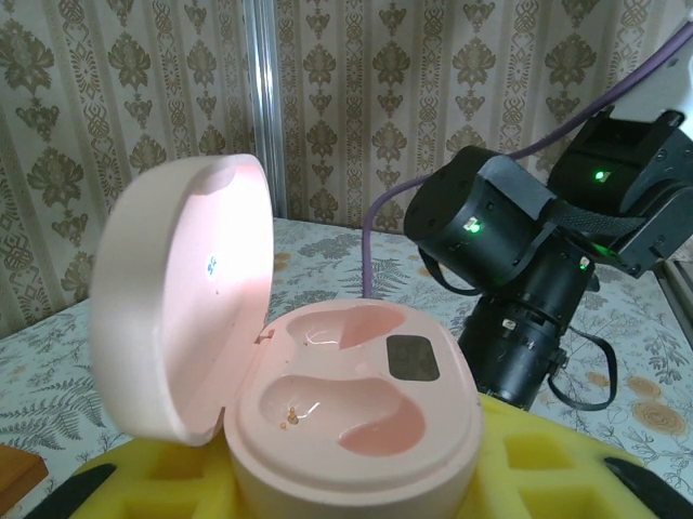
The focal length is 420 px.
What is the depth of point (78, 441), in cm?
33.7
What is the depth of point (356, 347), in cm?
7.6
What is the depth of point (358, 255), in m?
0.691
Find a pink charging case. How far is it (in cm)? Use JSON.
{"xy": [344, 404], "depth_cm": 6.5}
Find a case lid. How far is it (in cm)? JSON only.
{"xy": [181, 283], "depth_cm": 6.8}
